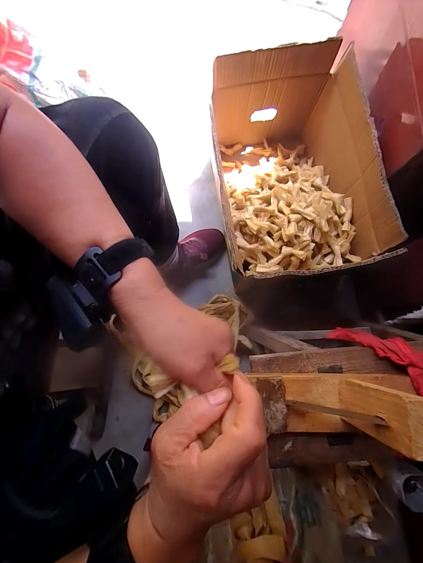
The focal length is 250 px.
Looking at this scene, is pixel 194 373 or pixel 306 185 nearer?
pixel 194 373

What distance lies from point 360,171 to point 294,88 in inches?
10.63

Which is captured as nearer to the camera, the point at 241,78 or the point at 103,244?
the point at 103,244

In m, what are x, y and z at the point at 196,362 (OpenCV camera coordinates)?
(-0.012, 0.062, 0.194)

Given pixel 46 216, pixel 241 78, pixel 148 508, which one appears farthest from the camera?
pixel 241 78

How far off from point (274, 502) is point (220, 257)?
0.530 m

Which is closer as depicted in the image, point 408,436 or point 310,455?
point 408,436

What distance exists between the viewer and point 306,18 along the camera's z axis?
104.9cm

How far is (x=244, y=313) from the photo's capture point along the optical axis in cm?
65.9

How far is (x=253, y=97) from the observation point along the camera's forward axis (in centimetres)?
60.6

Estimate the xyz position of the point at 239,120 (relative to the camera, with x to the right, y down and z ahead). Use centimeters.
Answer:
(7.3, -42.4, 66.9)

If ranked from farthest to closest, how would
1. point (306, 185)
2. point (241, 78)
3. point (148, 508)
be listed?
point (306, 185) > point (241, 78) > point (148, 508)

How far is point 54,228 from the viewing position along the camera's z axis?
206mm

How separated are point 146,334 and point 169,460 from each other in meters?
0.086

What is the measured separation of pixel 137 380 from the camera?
63.6cm

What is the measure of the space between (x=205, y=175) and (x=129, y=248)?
606 mm

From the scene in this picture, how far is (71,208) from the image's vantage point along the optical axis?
0.203 metres

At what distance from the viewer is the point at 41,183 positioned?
0.198m

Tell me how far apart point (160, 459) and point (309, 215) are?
479 mm

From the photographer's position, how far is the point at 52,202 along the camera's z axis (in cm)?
20.1

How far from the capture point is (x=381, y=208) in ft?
1.528

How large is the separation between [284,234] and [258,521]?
0.516 m

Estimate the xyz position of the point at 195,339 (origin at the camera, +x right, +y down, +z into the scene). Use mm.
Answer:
(-12, 45, 198)
